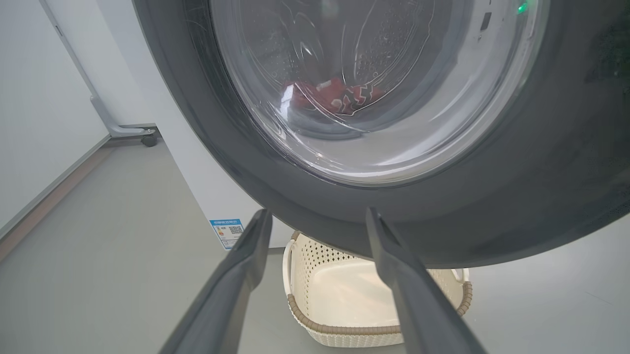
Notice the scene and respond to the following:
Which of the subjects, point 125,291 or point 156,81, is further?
point 125,291

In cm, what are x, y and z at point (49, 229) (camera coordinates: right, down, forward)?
(-79.9, 12.2, 67.3)

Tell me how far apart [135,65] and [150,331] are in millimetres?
477

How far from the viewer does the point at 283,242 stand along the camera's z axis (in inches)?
21.07

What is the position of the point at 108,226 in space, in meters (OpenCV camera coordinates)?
(-0.597, 0.108, 0.667)

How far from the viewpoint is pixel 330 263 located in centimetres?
51.7

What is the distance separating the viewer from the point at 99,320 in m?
0.47

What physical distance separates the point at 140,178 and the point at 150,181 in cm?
5.4

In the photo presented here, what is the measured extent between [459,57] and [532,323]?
1.594 ft

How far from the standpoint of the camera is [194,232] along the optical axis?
2.069 ft

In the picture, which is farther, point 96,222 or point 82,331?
point 96,222

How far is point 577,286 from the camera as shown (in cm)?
45.4

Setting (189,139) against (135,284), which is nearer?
(189,139)

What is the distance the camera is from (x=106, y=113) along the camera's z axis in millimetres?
907

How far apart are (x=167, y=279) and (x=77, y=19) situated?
840mm

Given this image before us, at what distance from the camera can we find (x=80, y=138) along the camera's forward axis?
2.735 ft

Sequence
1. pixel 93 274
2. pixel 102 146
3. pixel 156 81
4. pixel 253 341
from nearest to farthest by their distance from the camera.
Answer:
1. pixel 156 81
2. pixel 253 341
3. pixel 93 274
4. pixel 102 146

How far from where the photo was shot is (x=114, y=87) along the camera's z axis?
0.84m

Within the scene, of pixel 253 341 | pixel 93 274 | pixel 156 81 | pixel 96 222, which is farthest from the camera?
pixel 96 222

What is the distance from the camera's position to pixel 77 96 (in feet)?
2.62

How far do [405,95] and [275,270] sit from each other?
17.22 inches

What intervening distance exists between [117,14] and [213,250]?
0.49 meters

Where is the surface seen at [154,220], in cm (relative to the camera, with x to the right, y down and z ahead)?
(-45.8, 8.9, 67.2)
